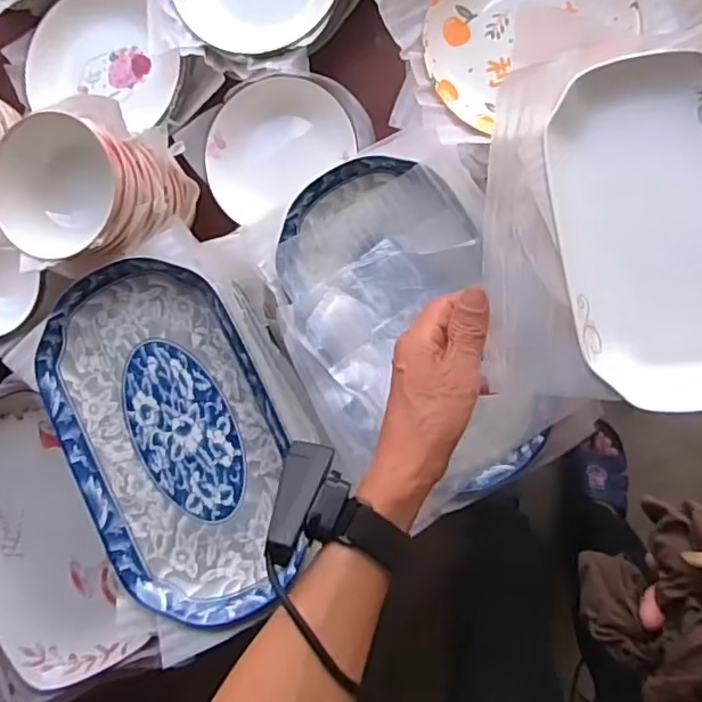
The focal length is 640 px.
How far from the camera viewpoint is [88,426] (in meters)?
0.615

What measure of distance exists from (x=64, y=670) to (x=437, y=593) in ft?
1.604

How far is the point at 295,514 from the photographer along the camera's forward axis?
0.406 meters

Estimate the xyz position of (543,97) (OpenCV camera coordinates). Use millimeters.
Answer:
(156, -207, 489)

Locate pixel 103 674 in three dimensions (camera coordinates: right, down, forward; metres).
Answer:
(-0.264, 0.337, 0.752)

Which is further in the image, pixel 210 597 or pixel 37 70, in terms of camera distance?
pixel 37 70

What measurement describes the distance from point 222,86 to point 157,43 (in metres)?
0.085

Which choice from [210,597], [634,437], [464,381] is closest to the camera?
[464,381]

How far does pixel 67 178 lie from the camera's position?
60.5 cm

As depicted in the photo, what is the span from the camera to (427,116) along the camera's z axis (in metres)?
0.601

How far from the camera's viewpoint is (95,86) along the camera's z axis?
0.736m

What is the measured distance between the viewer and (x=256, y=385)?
0.575 meters

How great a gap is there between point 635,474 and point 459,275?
0.766 meters

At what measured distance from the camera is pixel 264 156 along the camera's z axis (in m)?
0.748

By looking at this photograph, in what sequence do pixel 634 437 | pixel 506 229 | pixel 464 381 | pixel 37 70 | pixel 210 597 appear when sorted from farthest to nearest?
1. pixel 634 437
2. pixel 37 70
3. pixel 210 597
4. pixel 506 229
5. pixel 464 381

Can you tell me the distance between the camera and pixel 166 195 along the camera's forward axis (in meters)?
0.648

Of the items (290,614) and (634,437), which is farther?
(634,437)

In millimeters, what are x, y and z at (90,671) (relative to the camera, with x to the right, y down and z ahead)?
(-276, 334, 750)

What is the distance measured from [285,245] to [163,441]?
8.42 inches

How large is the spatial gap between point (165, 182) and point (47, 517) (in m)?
0.410

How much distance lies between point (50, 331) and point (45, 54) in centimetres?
36.3

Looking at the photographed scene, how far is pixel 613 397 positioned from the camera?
0.500 m
